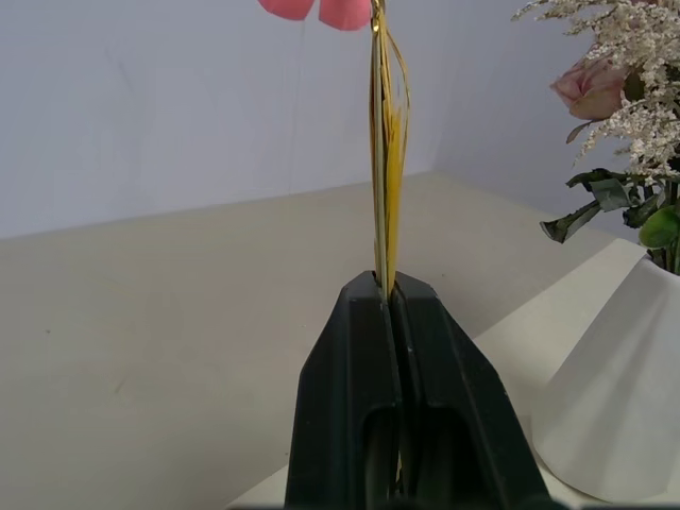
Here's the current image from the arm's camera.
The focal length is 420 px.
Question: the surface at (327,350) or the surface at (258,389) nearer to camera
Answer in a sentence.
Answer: The surface at (327,350) is closer.

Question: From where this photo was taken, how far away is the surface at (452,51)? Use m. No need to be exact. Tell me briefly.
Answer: 0.82 m.

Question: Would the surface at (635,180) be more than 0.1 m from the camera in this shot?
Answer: Yes.

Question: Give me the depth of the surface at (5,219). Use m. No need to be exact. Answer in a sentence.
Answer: It's about 0.42 m away.

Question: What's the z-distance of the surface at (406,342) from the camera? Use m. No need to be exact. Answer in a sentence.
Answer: The surface at (406,342) sits about 0.07 m away.

